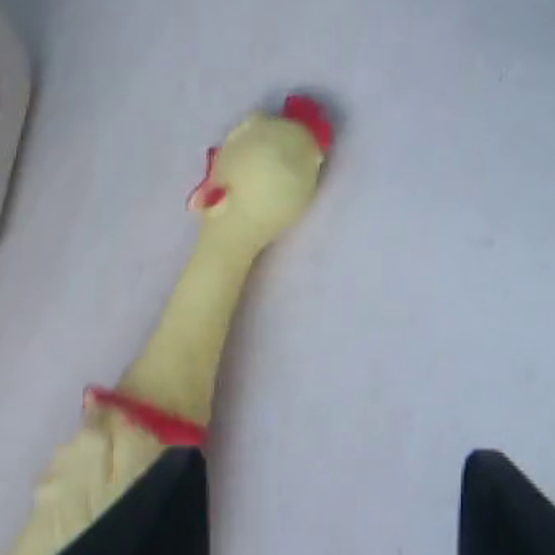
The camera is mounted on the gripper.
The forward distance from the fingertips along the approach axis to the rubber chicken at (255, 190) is 23.2 cm.
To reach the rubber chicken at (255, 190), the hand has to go left.
